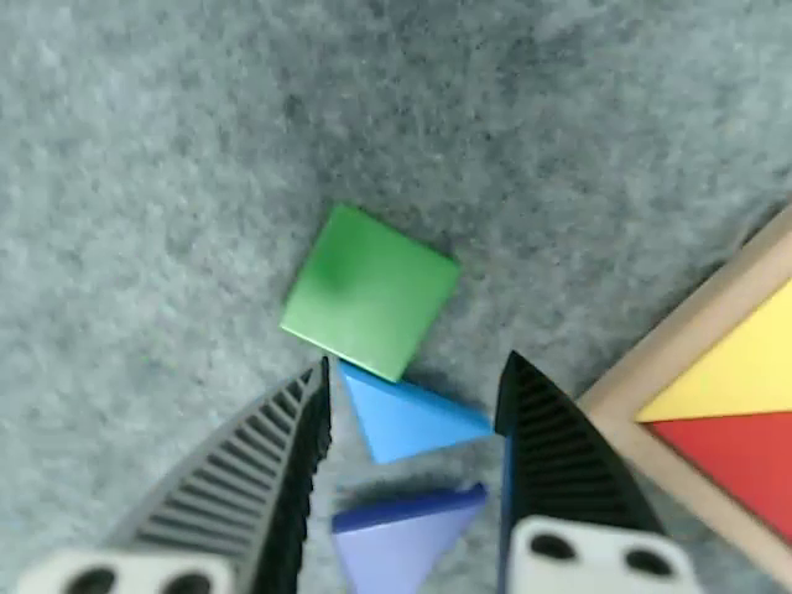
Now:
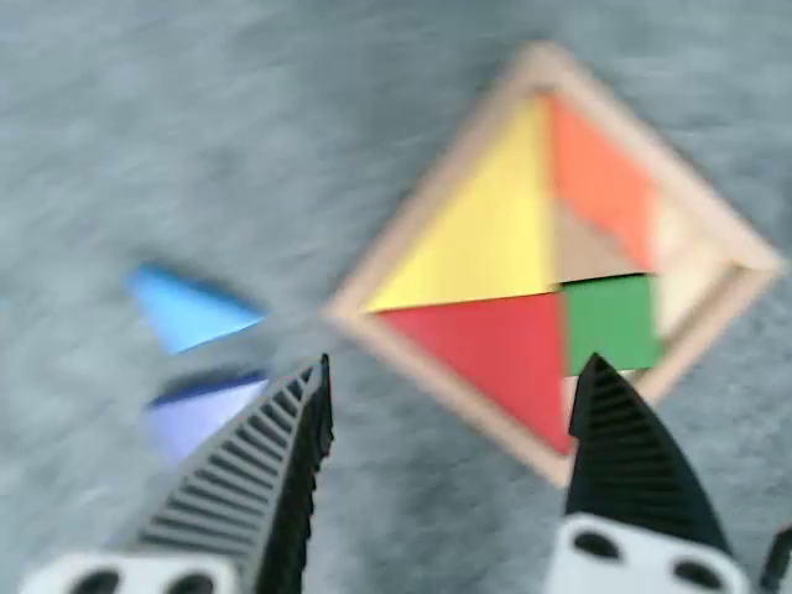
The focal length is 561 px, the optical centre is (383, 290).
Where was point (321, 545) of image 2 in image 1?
out of view
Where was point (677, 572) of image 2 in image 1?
on the gripper
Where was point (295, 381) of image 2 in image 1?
on the gripper
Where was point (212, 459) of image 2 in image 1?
on the gripper
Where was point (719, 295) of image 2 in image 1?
out of view
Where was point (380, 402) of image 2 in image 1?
hidden
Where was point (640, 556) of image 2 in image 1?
on the gripper
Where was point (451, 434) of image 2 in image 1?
hidden
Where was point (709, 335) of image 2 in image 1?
out of view
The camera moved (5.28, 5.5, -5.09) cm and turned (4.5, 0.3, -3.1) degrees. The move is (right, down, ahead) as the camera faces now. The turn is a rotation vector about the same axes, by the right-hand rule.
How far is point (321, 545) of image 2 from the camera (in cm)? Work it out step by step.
In image 1: out of view, so can't triangulate
Depth by eye ≈ 25.3 cm
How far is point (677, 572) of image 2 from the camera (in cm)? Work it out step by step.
In image 1: it moves with the camera, so can't triangulate
Depth by eye ≈ 7.1 cm
